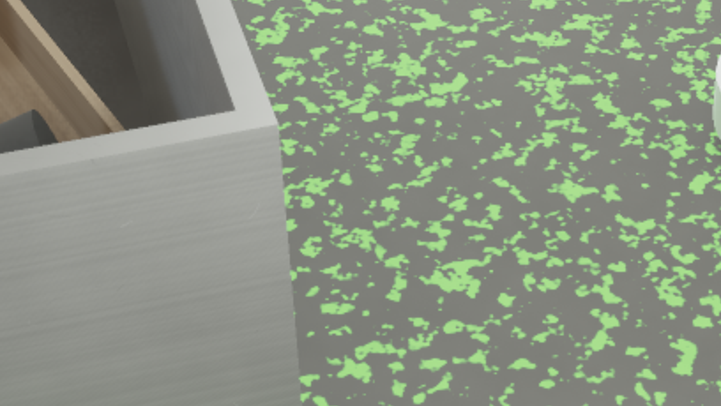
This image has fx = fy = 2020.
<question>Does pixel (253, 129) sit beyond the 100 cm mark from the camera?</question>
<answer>No</answer>
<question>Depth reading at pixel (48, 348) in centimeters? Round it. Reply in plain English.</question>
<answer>Somewhere near 72 cm.</answer>
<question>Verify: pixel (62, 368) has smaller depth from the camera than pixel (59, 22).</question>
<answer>Yes</answer>
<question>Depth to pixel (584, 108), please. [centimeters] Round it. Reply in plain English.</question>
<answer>105 cm, roughly.</answer>
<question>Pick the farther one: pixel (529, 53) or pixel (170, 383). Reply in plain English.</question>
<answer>Pixel (529, 53) is farther.</answer>
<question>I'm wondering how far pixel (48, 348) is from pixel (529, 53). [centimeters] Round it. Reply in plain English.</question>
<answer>It's about 45 cm.</answer>
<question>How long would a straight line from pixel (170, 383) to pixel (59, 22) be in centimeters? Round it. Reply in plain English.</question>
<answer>44 cm or so.</answer>
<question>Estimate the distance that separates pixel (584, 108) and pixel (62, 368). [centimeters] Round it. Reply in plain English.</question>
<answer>It comes to 41 cm.</answer>
